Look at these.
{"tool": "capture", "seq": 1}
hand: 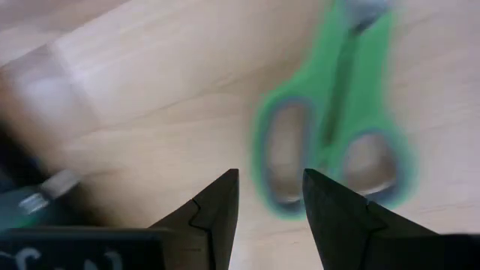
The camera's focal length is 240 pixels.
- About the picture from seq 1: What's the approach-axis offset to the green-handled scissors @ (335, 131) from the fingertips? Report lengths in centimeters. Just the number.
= 1.1
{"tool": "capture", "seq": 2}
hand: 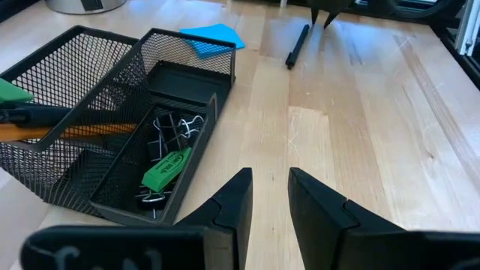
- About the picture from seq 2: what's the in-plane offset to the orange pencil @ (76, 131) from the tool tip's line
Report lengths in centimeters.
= left by 10.5, up by 1.2
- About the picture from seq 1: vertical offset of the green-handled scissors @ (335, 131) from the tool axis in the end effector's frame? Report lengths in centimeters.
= up by 1.9
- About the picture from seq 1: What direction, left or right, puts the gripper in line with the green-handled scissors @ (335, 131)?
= right
